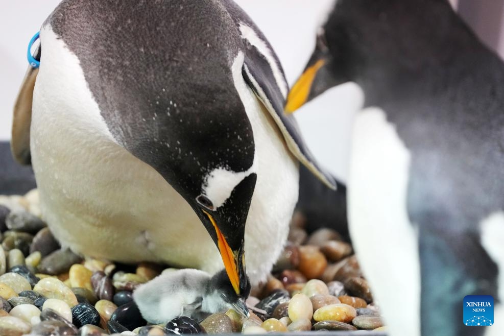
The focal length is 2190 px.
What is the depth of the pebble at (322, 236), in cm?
196.2
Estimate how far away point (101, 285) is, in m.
1.825
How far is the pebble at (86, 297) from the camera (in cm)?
181.6
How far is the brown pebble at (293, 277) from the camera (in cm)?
188.8
